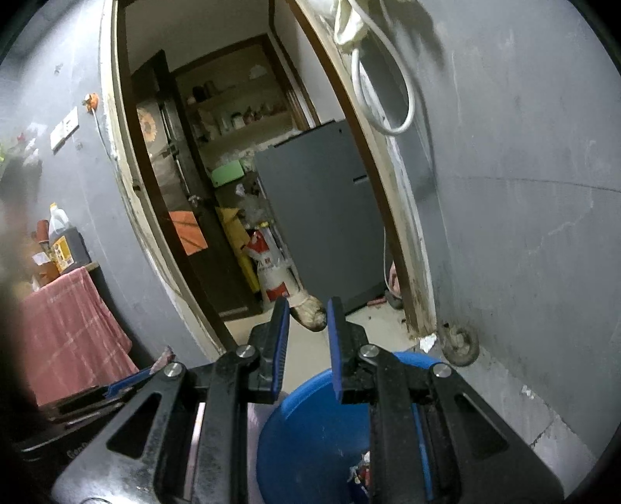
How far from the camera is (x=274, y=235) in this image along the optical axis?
5.319 feet

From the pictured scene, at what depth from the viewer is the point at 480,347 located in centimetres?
60.4

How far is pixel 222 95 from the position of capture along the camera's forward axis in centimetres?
160.6

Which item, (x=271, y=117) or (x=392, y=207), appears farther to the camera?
(x=271, y=117)

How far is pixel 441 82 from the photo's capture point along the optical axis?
391 millimetres

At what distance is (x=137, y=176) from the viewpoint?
555 mm

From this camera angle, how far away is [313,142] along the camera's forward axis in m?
0.929

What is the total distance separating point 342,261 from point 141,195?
0.833 m

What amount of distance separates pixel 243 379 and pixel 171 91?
1.740 metres

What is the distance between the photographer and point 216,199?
5.163 ft

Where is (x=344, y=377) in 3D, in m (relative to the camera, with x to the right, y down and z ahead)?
(0.013, 0.043, 0.070)

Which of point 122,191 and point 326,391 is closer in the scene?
point 326,391

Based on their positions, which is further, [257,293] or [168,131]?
[257,293]

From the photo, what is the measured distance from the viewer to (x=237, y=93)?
1.619 metres

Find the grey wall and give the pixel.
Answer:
(524, 193)

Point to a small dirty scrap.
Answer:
[310,310]

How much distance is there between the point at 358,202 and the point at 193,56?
75.26 inches

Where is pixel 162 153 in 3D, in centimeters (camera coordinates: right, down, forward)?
(-90.4, -58.5, 122.6)

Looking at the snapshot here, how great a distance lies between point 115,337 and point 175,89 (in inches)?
62.06
